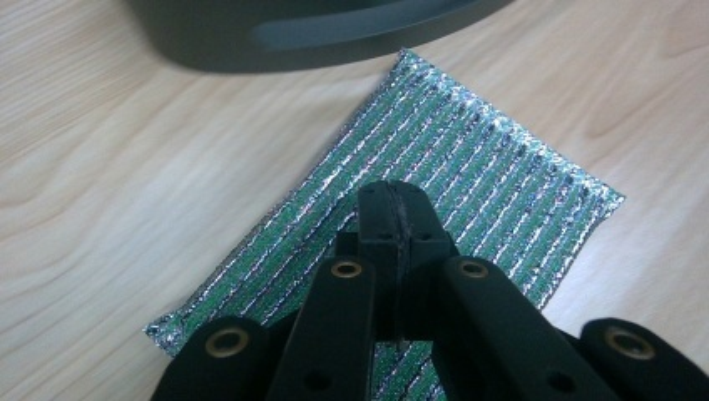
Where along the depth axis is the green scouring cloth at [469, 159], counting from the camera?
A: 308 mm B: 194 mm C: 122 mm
C
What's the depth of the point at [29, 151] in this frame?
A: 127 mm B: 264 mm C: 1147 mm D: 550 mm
A
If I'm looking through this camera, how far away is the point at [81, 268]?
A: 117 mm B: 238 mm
A
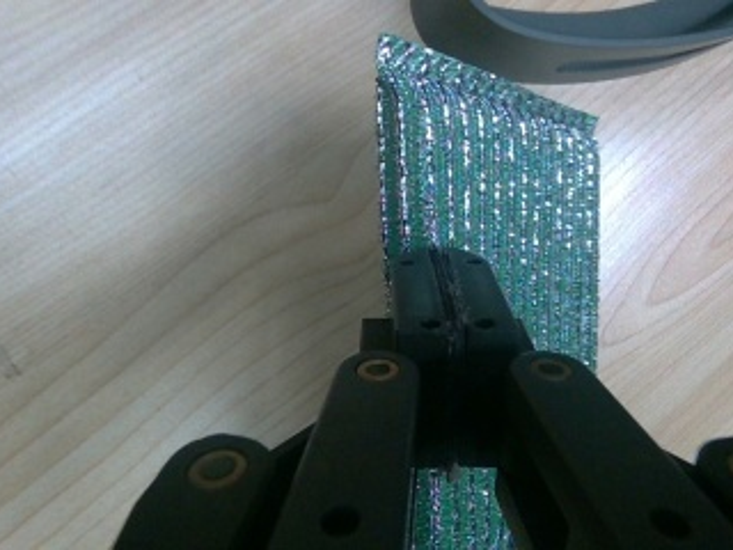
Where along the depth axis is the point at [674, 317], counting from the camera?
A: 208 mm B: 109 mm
A
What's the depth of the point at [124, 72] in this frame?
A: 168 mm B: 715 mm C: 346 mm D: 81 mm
A
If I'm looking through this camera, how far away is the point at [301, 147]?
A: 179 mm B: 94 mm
A
